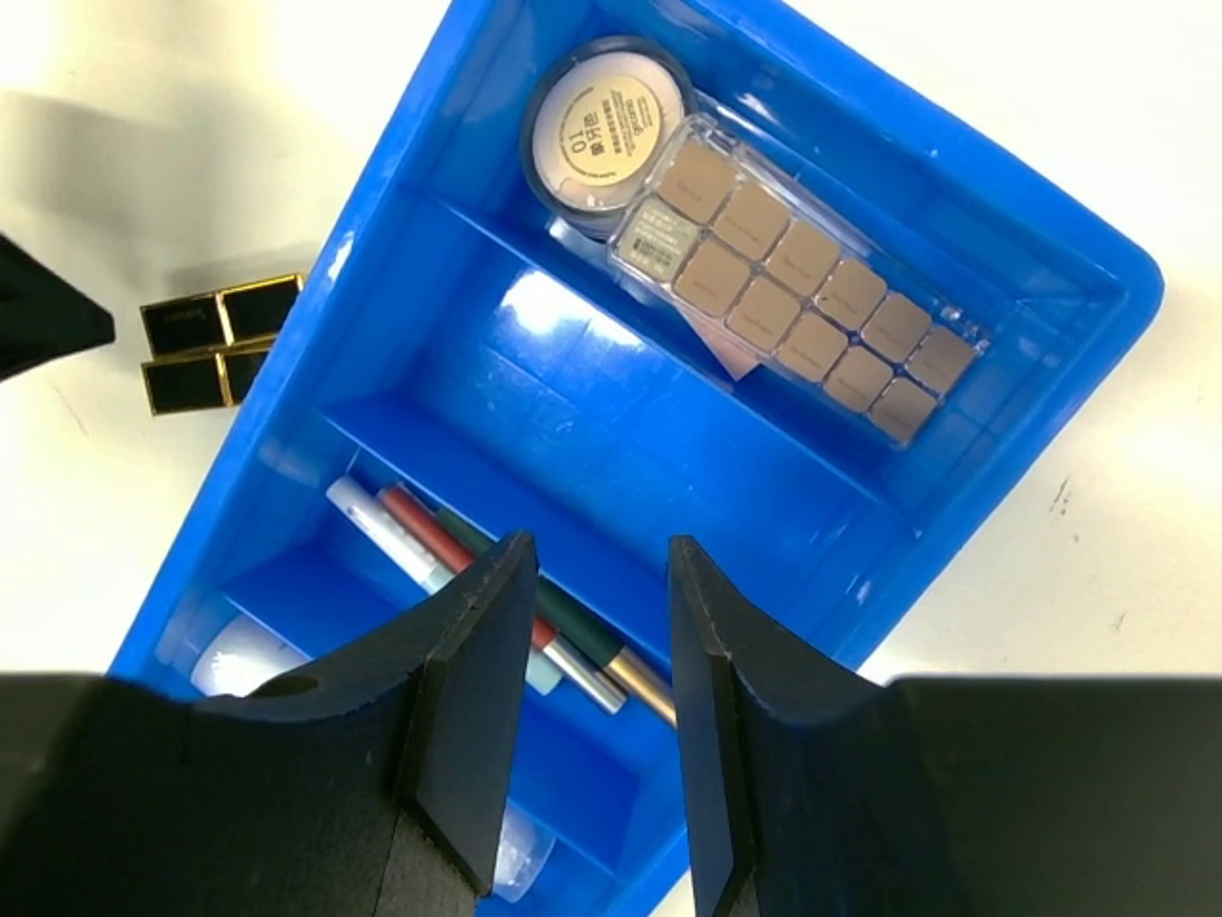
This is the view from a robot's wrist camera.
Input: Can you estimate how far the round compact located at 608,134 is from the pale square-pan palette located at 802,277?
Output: 78 millimeters
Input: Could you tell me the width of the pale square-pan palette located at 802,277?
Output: 49 millimeters
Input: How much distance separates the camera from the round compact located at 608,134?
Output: 242 millimeters
